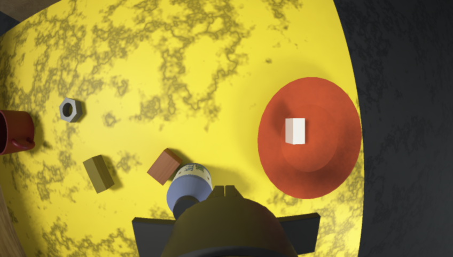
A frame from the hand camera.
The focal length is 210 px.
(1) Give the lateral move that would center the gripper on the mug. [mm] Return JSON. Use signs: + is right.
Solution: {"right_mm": -376}
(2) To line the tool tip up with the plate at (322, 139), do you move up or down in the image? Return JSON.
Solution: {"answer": "up"}
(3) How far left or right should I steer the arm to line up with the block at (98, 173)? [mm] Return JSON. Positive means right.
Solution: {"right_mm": -196}
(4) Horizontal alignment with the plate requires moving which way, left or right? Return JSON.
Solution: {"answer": "right"}
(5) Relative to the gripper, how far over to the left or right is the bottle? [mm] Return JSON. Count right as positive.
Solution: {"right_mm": -39}
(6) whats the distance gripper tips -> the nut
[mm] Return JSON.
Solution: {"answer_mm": 319}
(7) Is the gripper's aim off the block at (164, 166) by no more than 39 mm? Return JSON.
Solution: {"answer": false}
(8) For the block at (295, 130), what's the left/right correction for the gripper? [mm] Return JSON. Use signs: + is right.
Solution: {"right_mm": 109}
